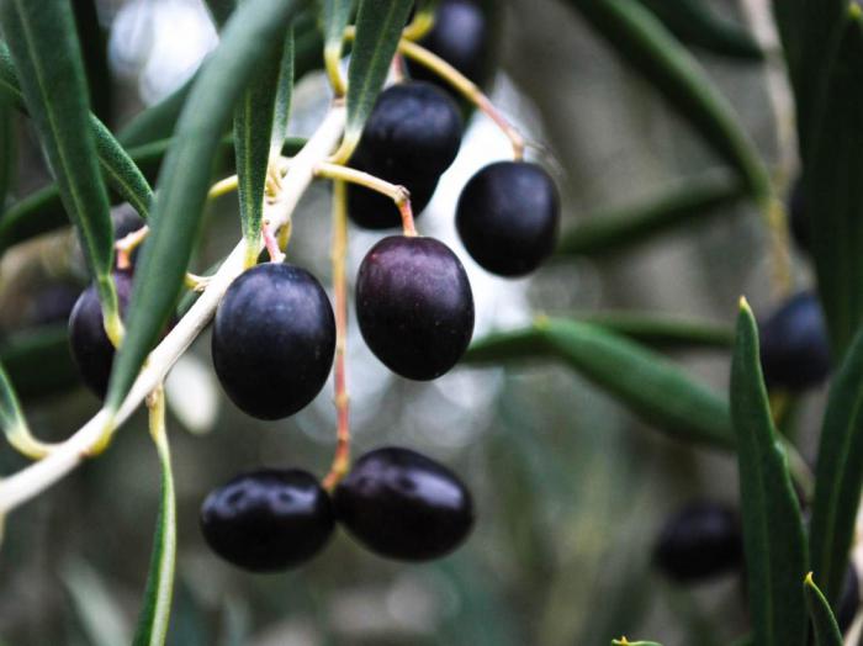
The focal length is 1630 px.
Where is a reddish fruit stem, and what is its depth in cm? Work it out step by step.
Location: (340, 338)
Edge pixels: (331, 491), (340, 180)
Size in the image = sqrt((340 - 331)^2 + (491 - 180)^2) = 311 px
Actual size ≈ 4.1 cm
Depth = focal length * actual size / size in the image = 1630 * 4.1 / 311 = 21.5 cm
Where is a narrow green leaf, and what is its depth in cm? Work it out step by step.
Location: (619, 376)
Edge pixels: (481, 339), (730, 425)
Size in the image = sqrt((730 - 481)^2 + (425 - 339)^2) = 263 px
Actual size ≈ 4.0 cm
Depth = focal length * actual size / size in the image = 1630 * 4.0 / 263 = 24.8 cm
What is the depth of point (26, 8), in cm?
16.0
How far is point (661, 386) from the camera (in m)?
0.247
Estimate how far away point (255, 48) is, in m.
0.153
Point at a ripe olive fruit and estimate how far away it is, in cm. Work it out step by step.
Location: (274, 340)
Edge pixels: (265, 418), (281, 264)
Size in the image = sqrt((281 - 265)^2 + (418 - 264)^2) = 155 px
Actual size ≈ 1.6 cm
Depth = focal length * actual size / size in the image = 1630 * 1.6 / 155 = 16.8 cm
